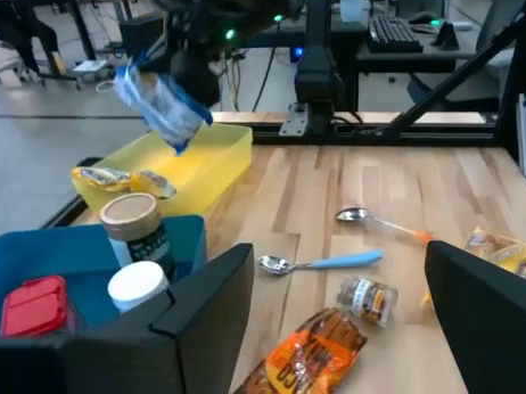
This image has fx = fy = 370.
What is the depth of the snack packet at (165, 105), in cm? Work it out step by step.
Real size: about 12.4 cm
Edges: (123, 66), (195, 133)
Apparent size = sqrt((195 - 123)^2 + (133 - 66)^2) = 98 px
Distance = focal length * real size / apparent size = 370 * 12.4 / 98 = 46.8 cm
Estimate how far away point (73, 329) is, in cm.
34.0
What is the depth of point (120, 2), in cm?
458.2
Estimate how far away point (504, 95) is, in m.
0.676
